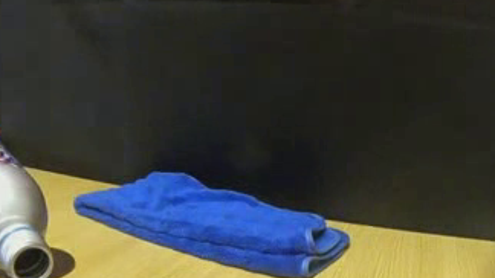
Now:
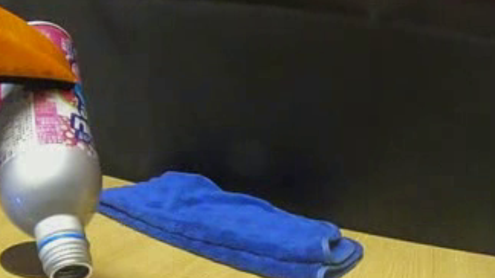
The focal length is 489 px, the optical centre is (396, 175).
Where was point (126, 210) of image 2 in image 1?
[111, 212]
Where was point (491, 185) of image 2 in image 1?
[477, 169]
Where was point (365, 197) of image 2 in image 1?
[351, 187]
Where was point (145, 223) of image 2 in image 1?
[131, 224]
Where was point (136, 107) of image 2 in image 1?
[116, 108]
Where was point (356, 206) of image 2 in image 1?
[342, 197]
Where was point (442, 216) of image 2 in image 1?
[427, 202]
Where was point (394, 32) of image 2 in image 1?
[368, 20]
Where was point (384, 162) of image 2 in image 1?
[365, 151]
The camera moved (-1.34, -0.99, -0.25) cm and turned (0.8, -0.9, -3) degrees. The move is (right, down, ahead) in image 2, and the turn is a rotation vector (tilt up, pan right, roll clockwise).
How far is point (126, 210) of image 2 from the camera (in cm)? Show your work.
In image 1: (111, 212)
Lens distortion: too large to triangulate
Depth ≈ 57.5 cm
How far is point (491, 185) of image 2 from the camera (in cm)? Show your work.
In image 1: (477, 169)
Lens distortion: small
Without the rotation = (477, 169) rotated by (-0.8, 0.9, 3) degrees = (485, 180)
Shift in x = 485 - 491 = -6 px, too small to triangulate
Depth ≈ 63.3 cm
